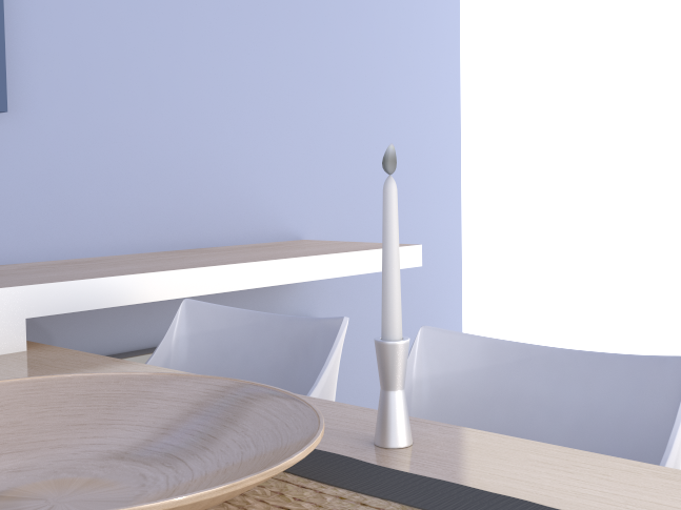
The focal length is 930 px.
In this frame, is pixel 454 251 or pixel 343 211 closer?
pixel 343 211

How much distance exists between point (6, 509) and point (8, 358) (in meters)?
0.87

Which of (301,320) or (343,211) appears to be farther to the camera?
(343,211)

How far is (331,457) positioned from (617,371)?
0.50 metres

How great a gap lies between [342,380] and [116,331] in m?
0.94

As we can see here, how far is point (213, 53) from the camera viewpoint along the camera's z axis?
2.63m

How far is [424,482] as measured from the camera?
943 mm

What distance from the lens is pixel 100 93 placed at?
2.36 meters

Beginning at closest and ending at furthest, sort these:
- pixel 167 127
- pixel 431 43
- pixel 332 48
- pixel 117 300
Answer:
1. pixel 117 300
2. pixel 167 127
3. pixel 332 48
4. pixel 431 43

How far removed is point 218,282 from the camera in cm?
208

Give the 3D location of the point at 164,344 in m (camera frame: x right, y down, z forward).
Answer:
(-0.35, 0.18, 1.85)

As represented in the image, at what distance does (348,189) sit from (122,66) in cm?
96

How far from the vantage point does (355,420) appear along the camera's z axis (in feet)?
3.94

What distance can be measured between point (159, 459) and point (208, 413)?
0.26 ft

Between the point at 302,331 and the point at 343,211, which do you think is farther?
the point at 343,211

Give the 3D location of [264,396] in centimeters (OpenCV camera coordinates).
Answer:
(-8, 15, 101)

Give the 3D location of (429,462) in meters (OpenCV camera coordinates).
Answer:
(0.10, 0.22, 1.02)

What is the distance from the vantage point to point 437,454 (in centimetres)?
105

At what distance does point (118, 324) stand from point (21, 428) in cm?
144

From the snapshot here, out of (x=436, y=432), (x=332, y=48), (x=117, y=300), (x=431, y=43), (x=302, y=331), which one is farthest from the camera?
(x=431, y=43)

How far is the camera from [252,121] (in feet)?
9.05

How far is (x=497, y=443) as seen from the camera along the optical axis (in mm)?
1090

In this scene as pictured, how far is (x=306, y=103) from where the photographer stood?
2.93m
